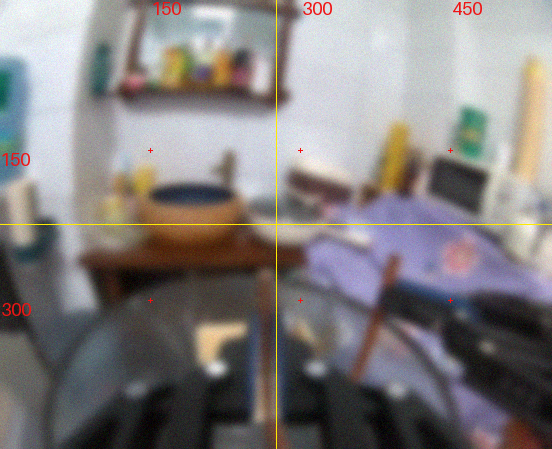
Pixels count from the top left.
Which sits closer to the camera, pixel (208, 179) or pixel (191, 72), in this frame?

Pixel (191, 72)

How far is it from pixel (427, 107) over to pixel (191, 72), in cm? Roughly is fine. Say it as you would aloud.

One hundred fifteen centimetres

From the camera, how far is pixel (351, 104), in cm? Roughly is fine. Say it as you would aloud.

One hundred twenty-three centimetres

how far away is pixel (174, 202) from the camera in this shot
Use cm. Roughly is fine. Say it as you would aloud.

One hundred centimetres

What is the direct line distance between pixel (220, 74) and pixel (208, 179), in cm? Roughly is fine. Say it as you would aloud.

Forty-nine centimetres

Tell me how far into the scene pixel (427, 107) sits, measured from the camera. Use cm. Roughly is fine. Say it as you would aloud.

One hundred eleven centimetres

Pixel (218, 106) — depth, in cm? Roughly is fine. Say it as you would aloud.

One hundred seven centimetres

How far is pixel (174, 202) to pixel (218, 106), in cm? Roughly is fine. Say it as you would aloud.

Forty-seven centimetres

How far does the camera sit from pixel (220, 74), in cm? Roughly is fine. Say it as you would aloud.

Ninety-four centimetres

